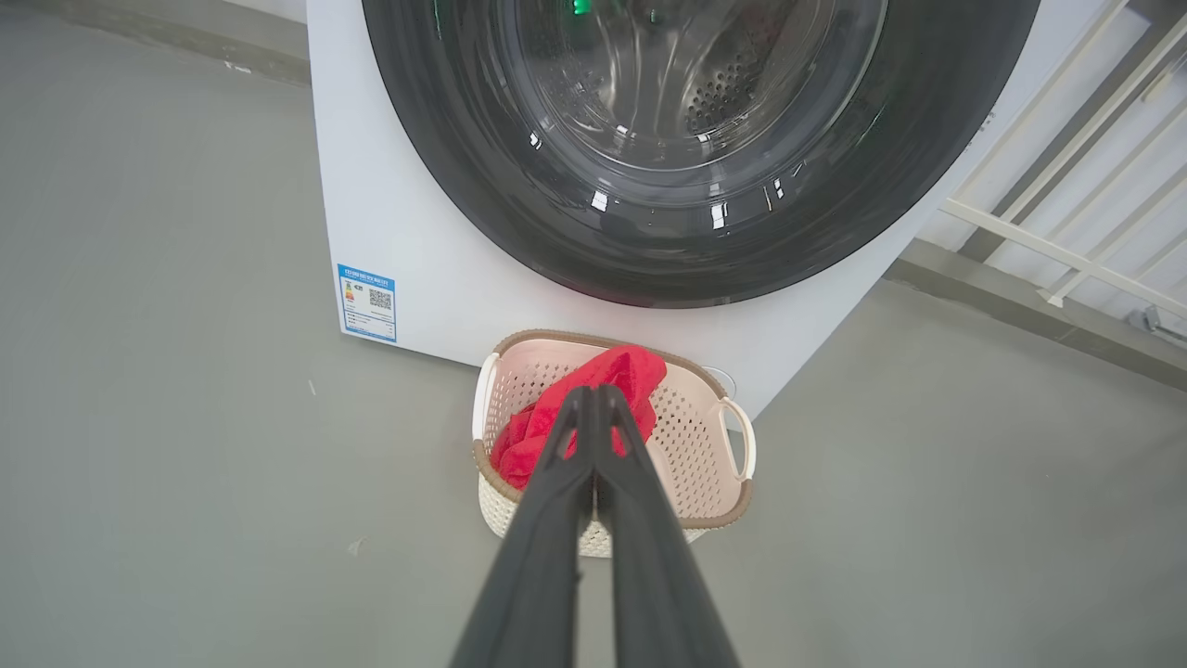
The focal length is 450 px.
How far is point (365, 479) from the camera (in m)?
0.485
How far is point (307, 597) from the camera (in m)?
0.393
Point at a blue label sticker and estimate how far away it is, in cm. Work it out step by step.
Pixel: (368, 290)
Edges: (342, 303), (394, 302)
Apparent size = sqrt((394 - 342)^2 + (303 - 302)^2) = 52 px
Actual size ≈ 7.0 cm
Depth = focal length * actual size / apparent size = 450 * 7.0 / 52 = 60.6 cm
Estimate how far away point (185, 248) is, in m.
0.588
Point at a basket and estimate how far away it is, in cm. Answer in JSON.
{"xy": [538, 355], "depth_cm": 56.6}
